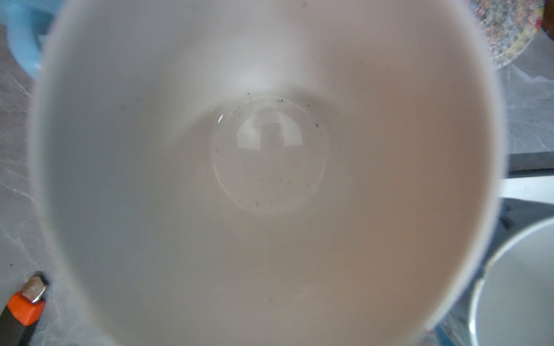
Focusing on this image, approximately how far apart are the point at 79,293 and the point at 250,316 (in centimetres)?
4.9

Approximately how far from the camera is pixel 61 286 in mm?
210

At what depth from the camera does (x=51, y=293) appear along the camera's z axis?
8.30 inches

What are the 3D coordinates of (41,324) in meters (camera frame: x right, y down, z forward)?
(-0.251, 0.160, 0.213)

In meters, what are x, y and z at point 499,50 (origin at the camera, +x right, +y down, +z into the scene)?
(0.202, -0.097, 0.170)

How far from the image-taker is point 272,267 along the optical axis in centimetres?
8.9

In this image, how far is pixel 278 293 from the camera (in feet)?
0.261

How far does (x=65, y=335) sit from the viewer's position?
0.212 m

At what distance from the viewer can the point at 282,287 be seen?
0.259ft

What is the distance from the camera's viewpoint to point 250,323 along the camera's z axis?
0.063 m

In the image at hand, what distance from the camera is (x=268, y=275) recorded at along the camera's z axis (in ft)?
0.291

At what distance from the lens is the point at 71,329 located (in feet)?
0.694

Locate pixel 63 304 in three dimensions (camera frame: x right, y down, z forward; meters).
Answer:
(-0.225, 0.138, 0.211)
